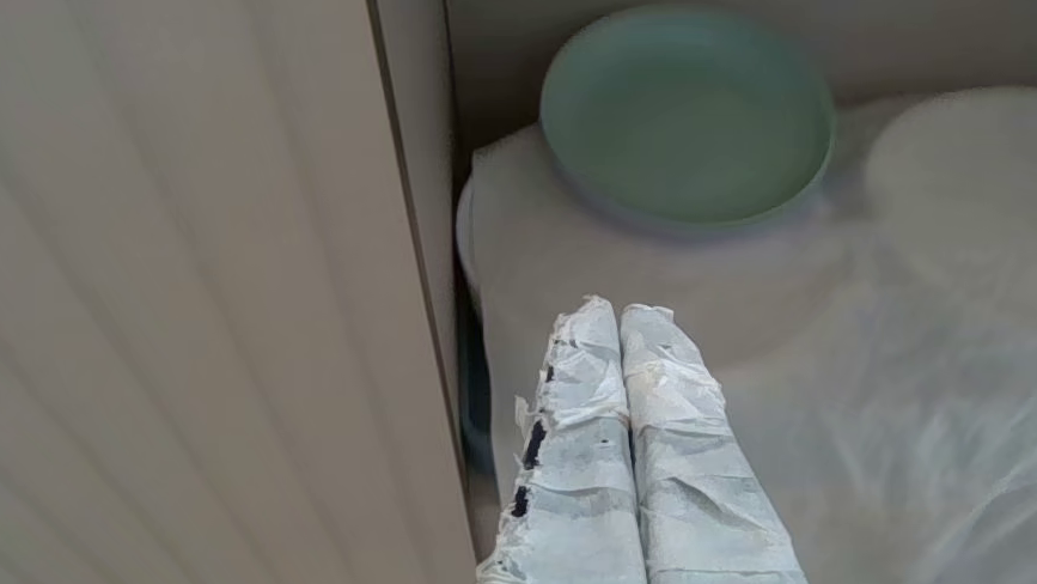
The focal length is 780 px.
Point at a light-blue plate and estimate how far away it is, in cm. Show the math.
Pixel: (687, 101)
Endpoints: (541, 119), (833, 119)
Size in the image = 833 - 541 = 292 px
True size ~ 20.0 cm
Depth = focal length * true size / size in the image = 780 * 20.0 / 292 = 53.4 cm
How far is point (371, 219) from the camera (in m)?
0.256
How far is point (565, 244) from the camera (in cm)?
48.9
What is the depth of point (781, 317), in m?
0.464
